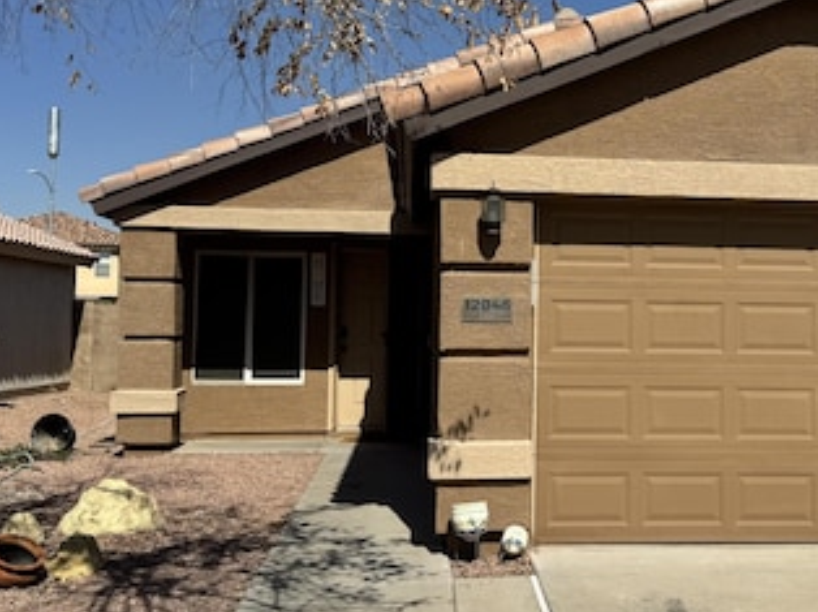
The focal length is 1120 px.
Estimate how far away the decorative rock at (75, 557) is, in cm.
684.6
